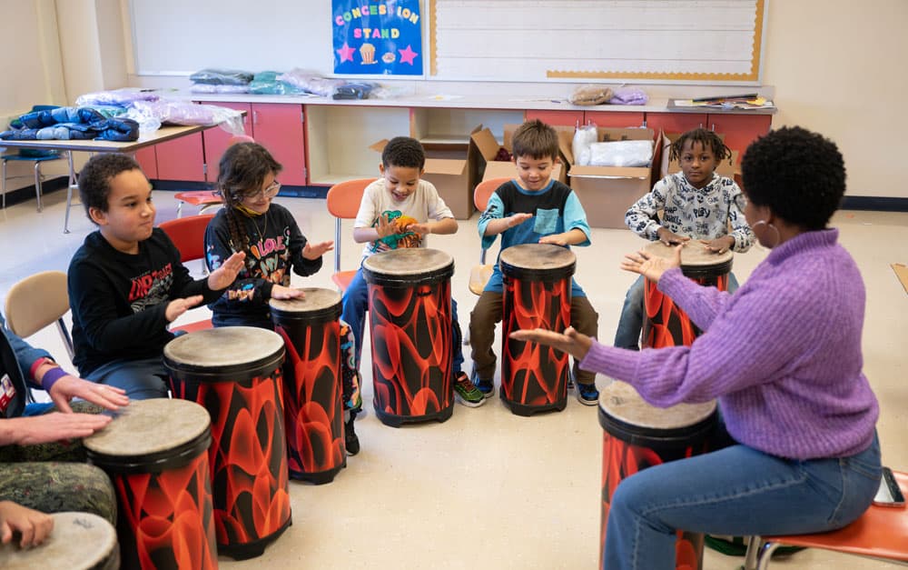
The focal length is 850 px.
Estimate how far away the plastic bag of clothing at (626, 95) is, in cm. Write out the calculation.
Endpoints: (611, 96), (648, 96)
Physical size ≈ 26.2 cm
Size in the image = 648 - 611 = 37 px
Distance = focal length · physical size / size in the image = 850 · 26.2 / 37 = 601.9 cm
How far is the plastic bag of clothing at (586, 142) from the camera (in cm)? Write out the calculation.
Endpoints: (585, 125), (585, 165)
Physical size ≈ 27.2 cm
Size in the image = 165 - 125 = 40 px
Distance = focal length · physical size / size in the image = 850 · 27.2 / 40 = 578.0 cm
